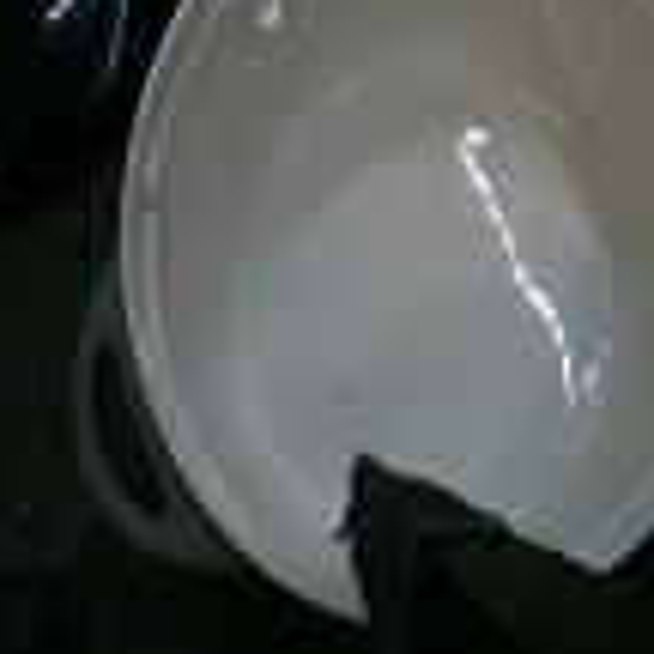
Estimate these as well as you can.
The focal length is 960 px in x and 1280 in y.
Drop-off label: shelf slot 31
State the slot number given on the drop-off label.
The drop-off label gives slot 31.
From the camera, how far is the glossy white hollow round near column 463, row 148 (centimeters)? A rough figure will do. Number only.
25
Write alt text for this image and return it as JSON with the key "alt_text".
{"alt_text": "Shiny white round container with a side handle, seen from above in dim light, with a dark gripper part in front"}
the depth at the point at column 548, row 620 (centimeters)? A rough figure will do. Number only.
10
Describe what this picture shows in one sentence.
A dim, blurry view down into a glossy, pale, empty-looking round vessel with a loop handle on its left, with a dark gripper part reaching in from the bottom right.
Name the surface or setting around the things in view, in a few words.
A dark, dimly lit surface
